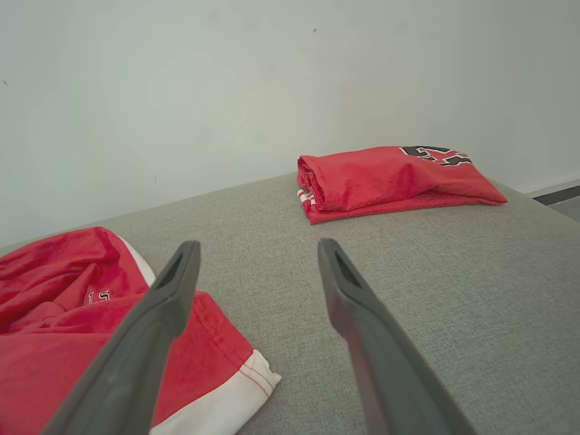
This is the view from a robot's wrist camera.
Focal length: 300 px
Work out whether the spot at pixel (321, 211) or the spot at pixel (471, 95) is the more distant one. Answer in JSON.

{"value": "spot at pixel (471, 95)"}

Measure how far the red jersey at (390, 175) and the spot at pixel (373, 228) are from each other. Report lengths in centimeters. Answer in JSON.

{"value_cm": 7.0}

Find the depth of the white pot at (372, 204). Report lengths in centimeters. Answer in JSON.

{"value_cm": null}

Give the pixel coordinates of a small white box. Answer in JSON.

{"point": null}

